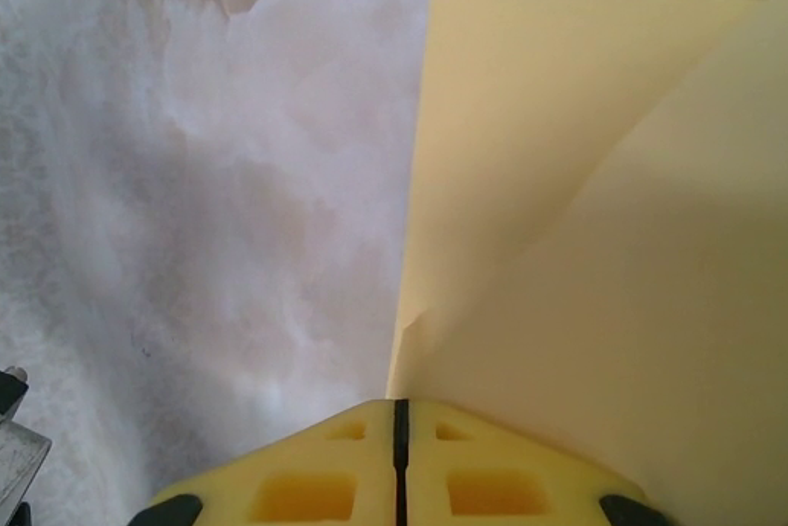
(1) by how far is the sheet at (645, 261) above or below the gripper axis in the wrist cam image
Solution: 3.8 cm up
(2) left or right of the gripper, the sheet at (645, 261)?
Solution: right
